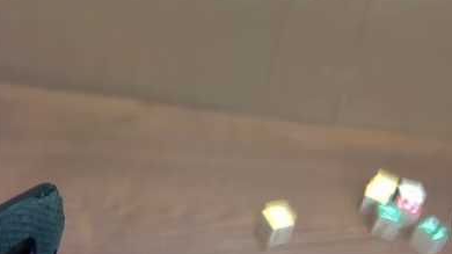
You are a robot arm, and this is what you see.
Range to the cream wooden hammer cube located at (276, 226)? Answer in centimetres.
42.4 centimetres
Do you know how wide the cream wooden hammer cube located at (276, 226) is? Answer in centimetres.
4.0 centimetres
